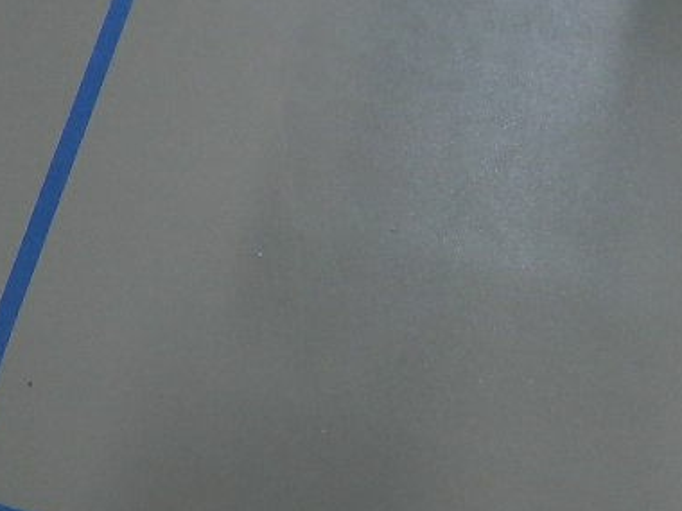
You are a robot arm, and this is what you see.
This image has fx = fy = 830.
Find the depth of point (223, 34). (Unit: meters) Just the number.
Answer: 0.403
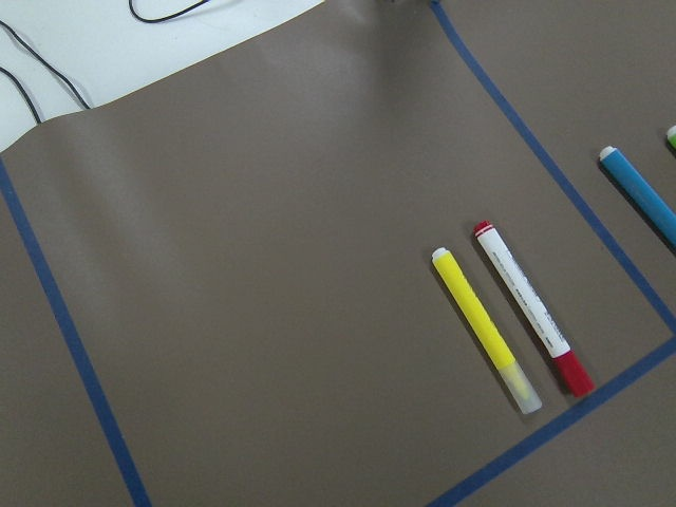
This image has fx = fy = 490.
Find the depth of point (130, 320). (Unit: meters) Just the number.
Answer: 0.367
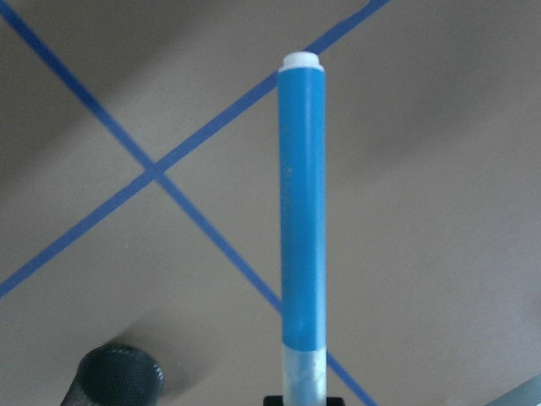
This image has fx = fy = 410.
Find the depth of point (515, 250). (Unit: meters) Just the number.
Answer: 0.388
